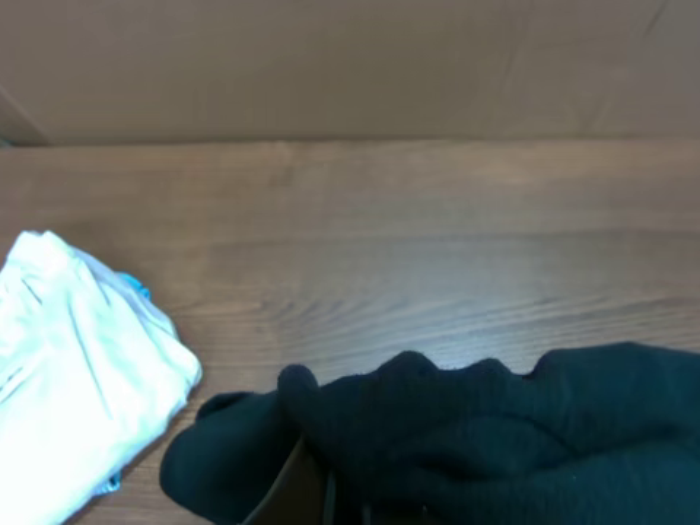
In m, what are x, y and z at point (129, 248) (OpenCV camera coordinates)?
(-0.298, -0.019, 0.635)

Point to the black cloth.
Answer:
[522, 436]

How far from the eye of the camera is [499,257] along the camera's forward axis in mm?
625

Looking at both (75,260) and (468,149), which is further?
(468,149)

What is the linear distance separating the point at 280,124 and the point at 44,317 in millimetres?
390

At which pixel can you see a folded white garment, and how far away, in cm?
(35, 381), 45.5 cm

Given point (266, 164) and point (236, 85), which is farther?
point (266, 164)

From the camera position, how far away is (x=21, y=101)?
64.6 centimetres

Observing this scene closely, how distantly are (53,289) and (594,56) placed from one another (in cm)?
67.6

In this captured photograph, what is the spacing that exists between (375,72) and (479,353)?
371mm

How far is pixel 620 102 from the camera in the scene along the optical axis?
25.28 inches

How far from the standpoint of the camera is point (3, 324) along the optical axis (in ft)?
1.609

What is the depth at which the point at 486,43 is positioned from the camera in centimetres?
55.2

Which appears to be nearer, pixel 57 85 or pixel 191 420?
pixel 191 420

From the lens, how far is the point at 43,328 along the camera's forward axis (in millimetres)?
479

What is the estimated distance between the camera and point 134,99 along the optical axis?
2.107 ft

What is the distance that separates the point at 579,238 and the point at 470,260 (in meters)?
0.154

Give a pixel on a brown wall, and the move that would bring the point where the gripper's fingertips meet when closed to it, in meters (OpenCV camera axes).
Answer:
(318, 66), offset (-0.038, -0.277, 0.491)

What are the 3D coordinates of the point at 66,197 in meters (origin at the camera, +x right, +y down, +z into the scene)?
(-0.405, -0.093, 0.672)

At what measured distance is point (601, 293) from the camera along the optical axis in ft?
1.977
